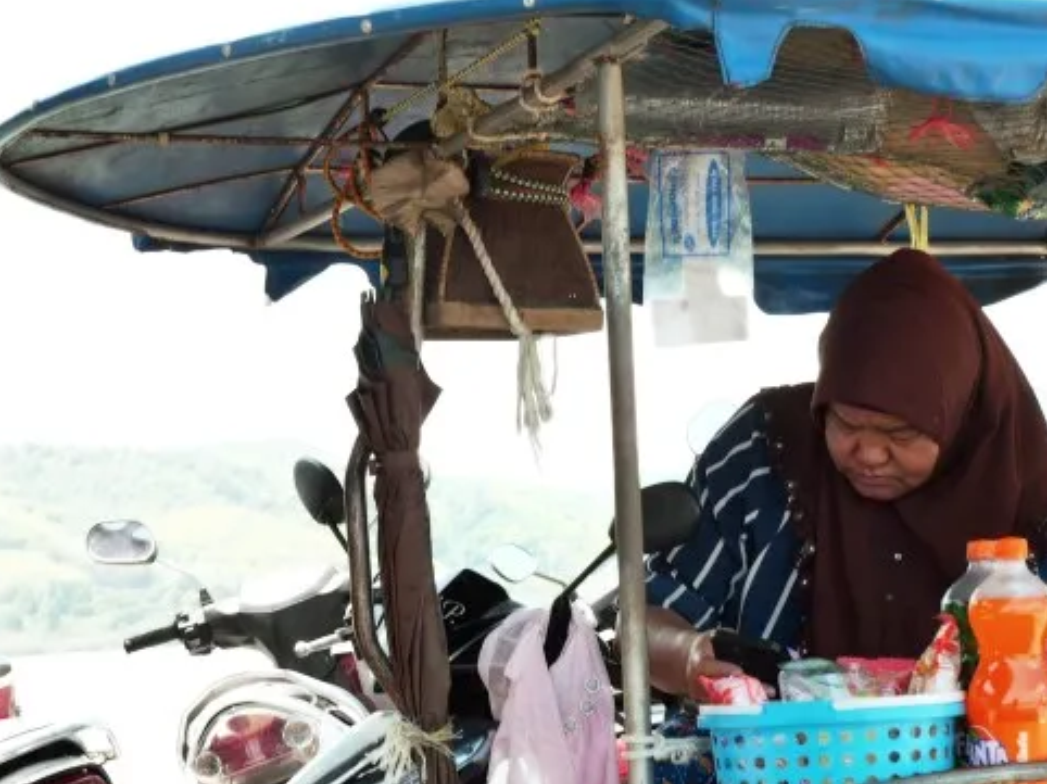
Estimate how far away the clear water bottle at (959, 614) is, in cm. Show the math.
Edges: (983, 540), (961, 689)
Physical span ≈ 20.9 cm
Span in the image = √((983 - 961)² + (689 - 540)²) = 151 px
Focal length ≈ 2350 px
Distance = focal length × physical span / span in the image = 2350 × 20.9 / 151 = 325.3 cm
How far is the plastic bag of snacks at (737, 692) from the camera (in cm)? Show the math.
Edges: (700, 690), (766, 690)
Physical span ≈ 9.0 cm
Span in the image = 766 - 700 = 66 px
Distance = focal length × physical span / span in the image = 2350 × 9.0 / 66 = 320.5 cm
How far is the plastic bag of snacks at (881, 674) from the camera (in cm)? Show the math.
Edges: (836, 662), (916, 662)
Physical span ≈ 11.1 cm
Span in the image = 916 - 836 = 80 px
Distance = focal length × physical span / span in the image = 2350 × 11.1 / 80 = 326.1 cm
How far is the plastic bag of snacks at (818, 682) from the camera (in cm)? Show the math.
Edges: (778, 681), (847, 679)
Physical span ≈ 9.4 cm
Span in the image = √((847 - 778)² + (681 - 679)²) = 69 px
Distance = focal length × physical span / span in the image = 2350 × 9.4 / 69 = 320.1 cm
